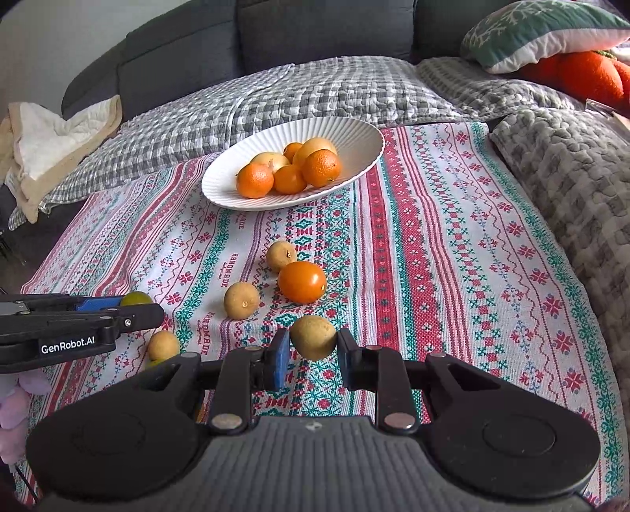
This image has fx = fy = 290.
The tan fruit at pixel (314, 334) and the orange tomato at pixel (300, 279): which of them is farther from the lens? Reply in plain English.
Answer:
The orange tomato, it's more distant.
The brown round fruit at pixel (283, 253) and the white ribbed plate: which of them is farther from the lens? Reply in plain English.
Answer:
The white ribbed plate, it's more distant.
Give me the width of the orange tomato at pixel (300, 279), please. In inches, please. Reply in plain English.
Answer:
Looks like 1.4 inches.
